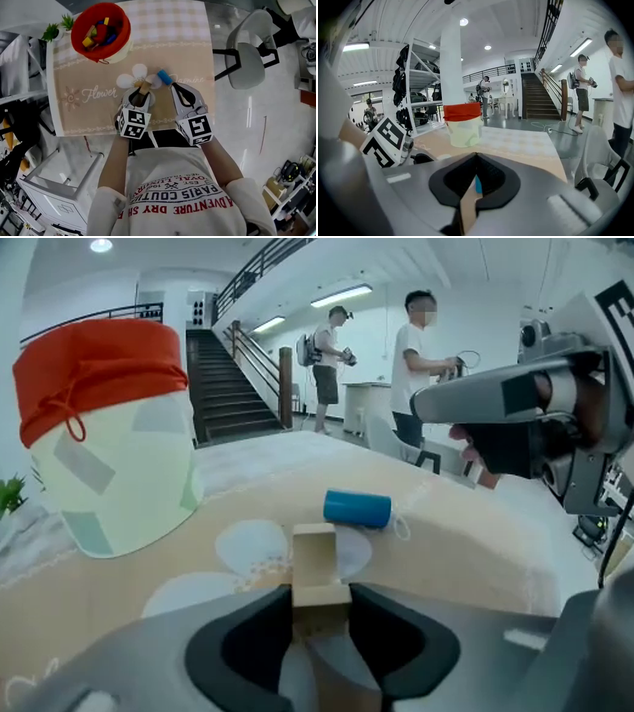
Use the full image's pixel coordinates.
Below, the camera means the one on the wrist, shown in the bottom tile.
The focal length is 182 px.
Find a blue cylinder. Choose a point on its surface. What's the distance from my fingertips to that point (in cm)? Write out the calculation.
Where the fingertips would meet: at (330, 579), depth ≈ 11.0 cm
Blue cylinder: at (359, 510), depth ≈ 16.3 cm
Ahead = object depth - fingertip depth = 16.3 - 11.0 = 5.3 cm
Right of the fingertips ≈ 3.0 cm
Down from the fingertips ≈ -4.1 cm
Total distance = √(ahead² + right² + down²) = √(5.3² + 3.0² + (-4.1)²) = 7.3 cm
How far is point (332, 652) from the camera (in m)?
0.08
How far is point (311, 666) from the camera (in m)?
0.07
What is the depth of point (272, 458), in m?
0.33
